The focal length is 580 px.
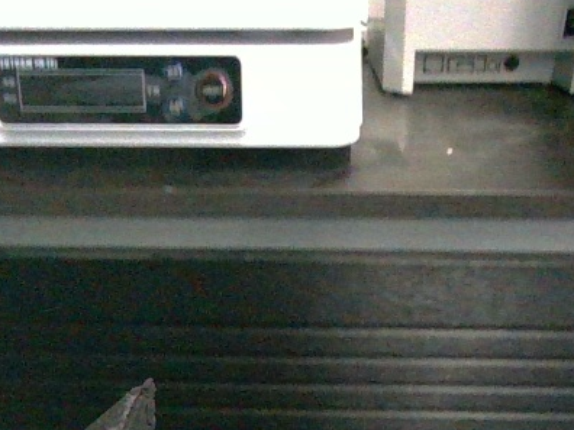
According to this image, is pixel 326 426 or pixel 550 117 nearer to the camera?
pixel 326 426

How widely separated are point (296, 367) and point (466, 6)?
305 millimetres

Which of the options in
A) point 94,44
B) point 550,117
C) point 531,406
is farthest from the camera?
point 550,117

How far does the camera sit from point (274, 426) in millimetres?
380

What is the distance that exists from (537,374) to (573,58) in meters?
0.271

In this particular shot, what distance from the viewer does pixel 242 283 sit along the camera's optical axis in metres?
0.340

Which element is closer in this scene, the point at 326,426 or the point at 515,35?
the point at 326,426

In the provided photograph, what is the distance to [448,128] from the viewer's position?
41.9 centimetres

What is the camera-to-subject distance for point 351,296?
0.338 metres

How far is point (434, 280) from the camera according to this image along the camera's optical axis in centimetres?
33.0

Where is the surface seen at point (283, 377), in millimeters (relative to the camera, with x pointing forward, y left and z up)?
(364, 2, -103)

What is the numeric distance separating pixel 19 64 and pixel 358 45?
17.8cm

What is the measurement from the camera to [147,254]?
34.0 cm

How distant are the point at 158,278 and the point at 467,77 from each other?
0.330 m

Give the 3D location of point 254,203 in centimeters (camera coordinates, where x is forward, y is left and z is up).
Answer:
(32.0, 1.7, 0.5)

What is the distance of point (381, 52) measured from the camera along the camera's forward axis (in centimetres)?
51.0

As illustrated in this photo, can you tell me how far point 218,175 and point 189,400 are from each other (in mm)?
150

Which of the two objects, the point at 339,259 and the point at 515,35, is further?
the point at 515,35

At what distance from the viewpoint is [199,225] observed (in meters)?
0.330

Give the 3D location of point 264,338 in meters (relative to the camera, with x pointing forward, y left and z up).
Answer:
(0.353, 0.013, -0.076)

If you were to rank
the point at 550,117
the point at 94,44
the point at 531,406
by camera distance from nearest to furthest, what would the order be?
the point at 94,44, the point at 531,406, the point at 550,117

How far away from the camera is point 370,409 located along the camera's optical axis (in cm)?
36.9

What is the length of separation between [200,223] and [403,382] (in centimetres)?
16.1
